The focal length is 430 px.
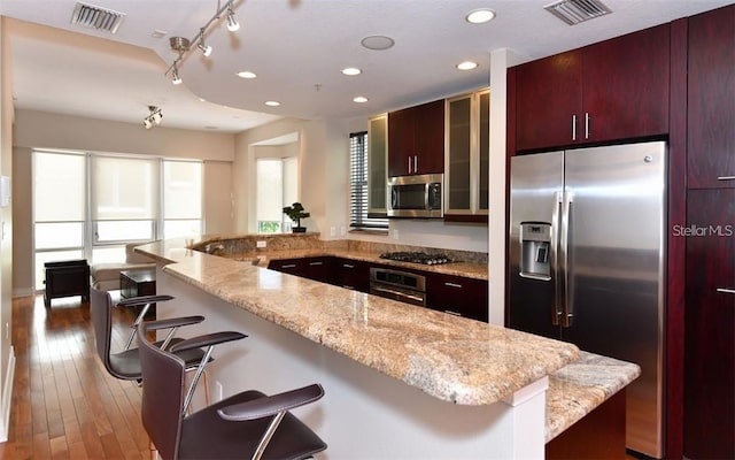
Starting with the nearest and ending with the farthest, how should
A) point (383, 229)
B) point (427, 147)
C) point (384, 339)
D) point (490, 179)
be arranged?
point (384, 339)
point (490, 179)
point (427, 147)
point (383, 229)

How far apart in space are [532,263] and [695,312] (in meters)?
0.89

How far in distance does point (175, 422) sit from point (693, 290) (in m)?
2.54

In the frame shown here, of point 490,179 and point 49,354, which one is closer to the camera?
point 490,179

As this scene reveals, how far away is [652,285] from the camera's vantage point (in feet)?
7.70

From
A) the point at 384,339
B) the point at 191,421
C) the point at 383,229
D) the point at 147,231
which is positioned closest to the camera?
the point at 384,339

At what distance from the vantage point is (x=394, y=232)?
5.03 m

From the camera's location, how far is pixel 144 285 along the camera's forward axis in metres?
5.30

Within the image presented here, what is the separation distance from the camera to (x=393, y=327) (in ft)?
3.51

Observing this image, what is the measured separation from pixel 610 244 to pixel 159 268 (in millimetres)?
3027

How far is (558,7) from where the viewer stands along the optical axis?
2.37 meters

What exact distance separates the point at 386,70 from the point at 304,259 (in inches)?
90.5

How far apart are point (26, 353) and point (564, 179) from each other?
194 inches

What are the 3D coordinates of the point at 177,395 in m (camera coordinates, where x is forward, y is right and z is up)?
(1.02, -0.45, -0.39)

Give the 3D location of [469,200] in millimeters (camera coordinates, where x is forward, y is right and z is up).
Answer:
(3725, 880, 254)

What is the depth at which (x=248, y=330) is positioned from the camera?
1894 mm

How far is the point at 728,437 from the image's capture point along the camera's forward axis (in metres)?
2.19

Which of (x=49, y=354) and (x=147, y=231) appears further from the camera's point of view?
(x=147, y=231)

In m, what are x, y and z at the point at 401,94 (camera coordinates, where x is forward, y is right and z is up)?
(4.18, 0.33, 1.31)

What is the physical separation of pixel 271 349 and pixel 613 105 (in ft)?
7.71

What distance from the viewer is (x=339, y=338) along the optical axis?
39.0 inches

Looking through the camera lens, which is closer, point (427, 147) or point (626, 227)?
point (626, 227)

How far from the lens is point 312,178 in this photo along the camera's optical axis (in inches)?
229
